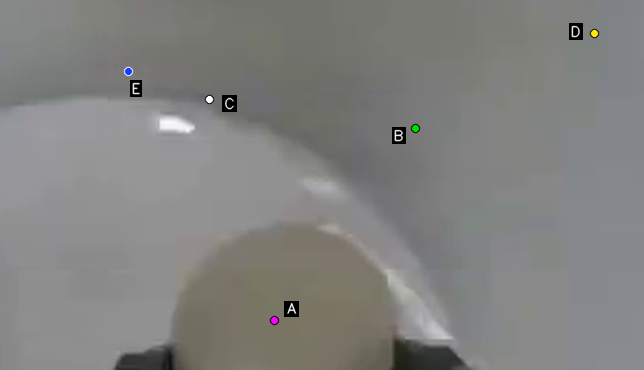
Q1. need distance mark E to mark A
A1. about 15 cm

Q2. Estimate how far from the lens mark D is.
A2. about 39 cm

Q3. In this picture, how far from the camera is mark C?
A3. about 31 cm

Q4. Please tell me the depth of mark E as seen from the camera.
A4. about 29 cm

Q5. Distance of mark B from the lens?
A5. about 34 cm

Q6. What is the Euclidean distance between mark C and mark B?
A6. about 10 cm

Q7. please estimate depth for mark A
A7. about 19 cm

